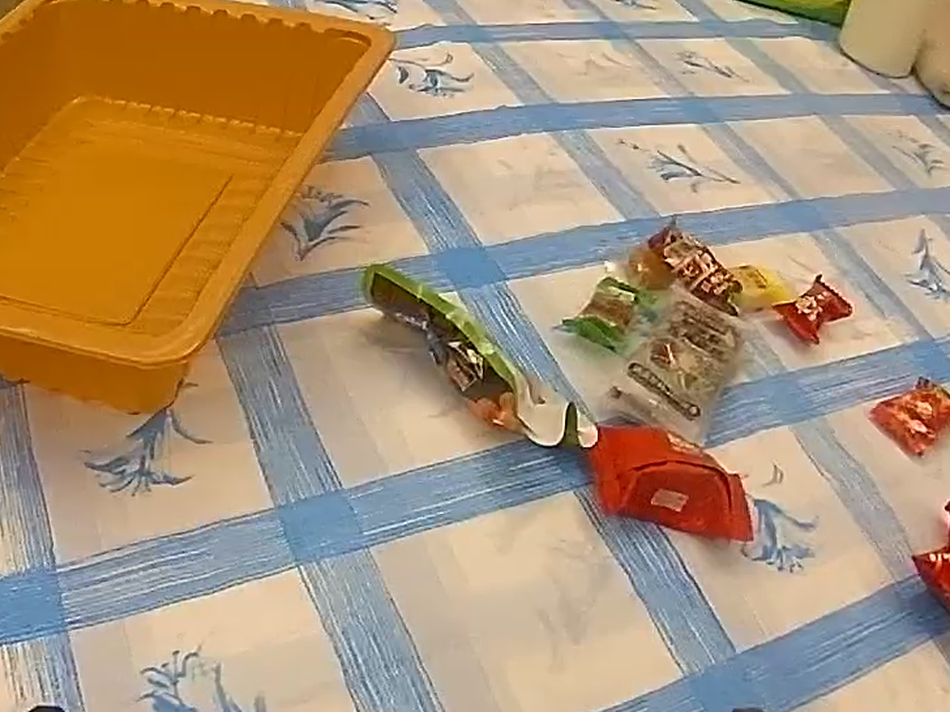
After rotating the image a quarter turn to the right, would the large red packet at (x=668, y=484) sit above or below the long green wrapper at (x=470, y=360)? Below
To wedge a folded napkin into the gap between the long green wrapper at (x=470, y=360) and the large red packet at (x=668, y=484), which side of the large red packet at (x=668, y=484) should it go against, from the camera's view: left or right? Left
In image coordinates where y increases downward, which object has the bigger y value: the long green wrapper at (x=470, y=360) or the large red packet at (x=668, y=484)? The large red packet
